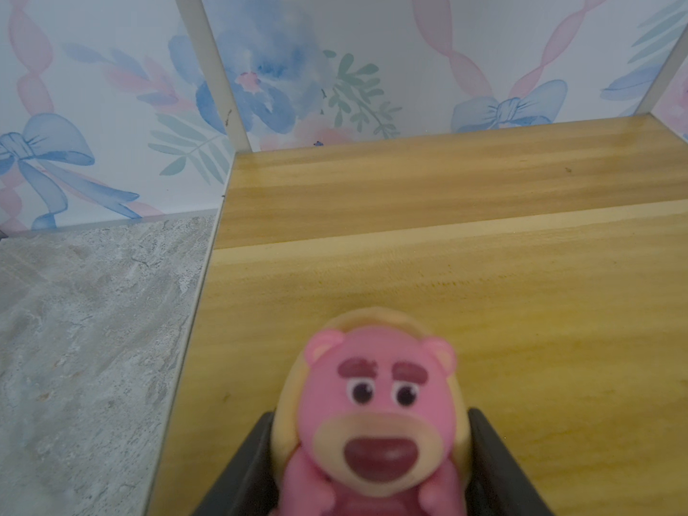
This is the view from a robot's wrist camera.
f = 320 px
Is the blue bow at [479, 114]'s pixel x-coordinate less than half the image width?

No

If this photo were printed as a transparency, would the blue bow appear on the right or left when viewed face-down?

Left

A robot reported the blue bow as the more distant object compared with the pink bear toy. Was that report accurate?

Yes

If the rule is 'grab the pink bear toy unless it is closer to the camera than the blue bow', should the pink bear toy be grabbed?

No

